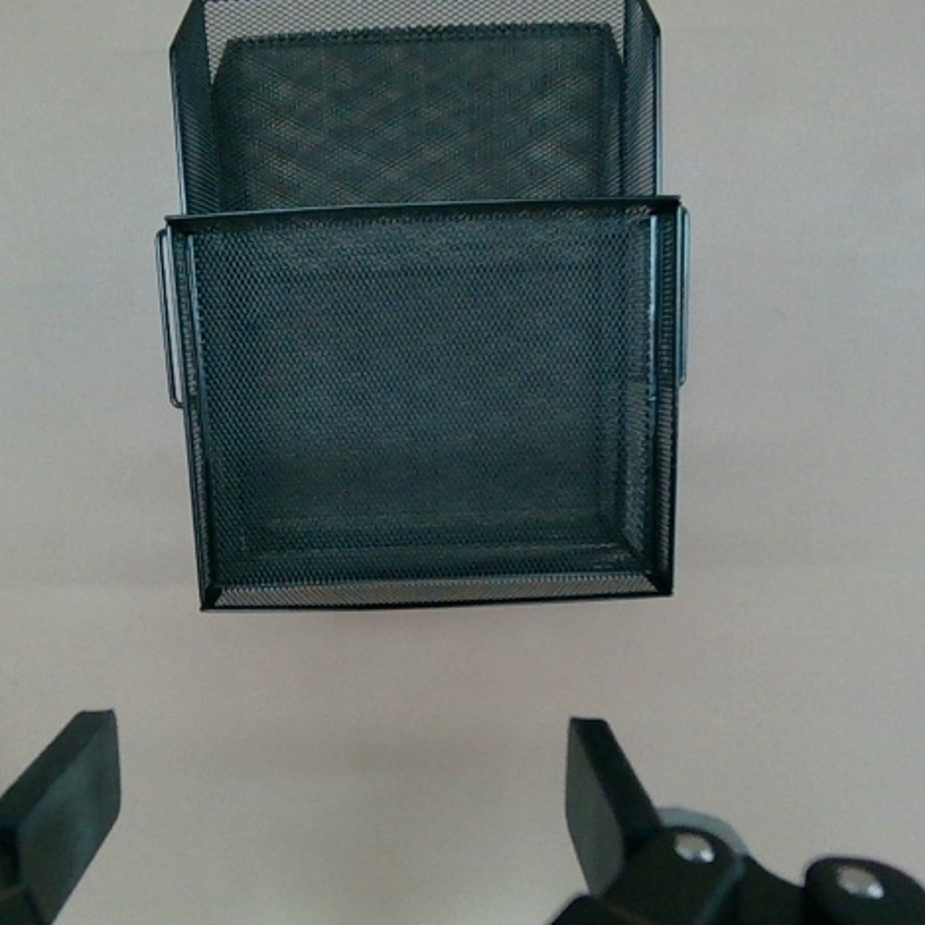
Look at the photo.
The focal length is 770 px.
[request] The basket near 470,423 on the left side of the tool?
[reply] Nope
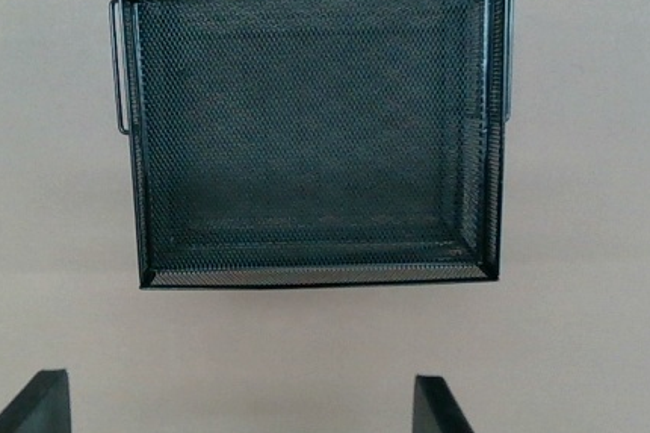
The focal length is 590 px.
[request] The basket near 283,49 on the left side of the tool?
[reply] Nope
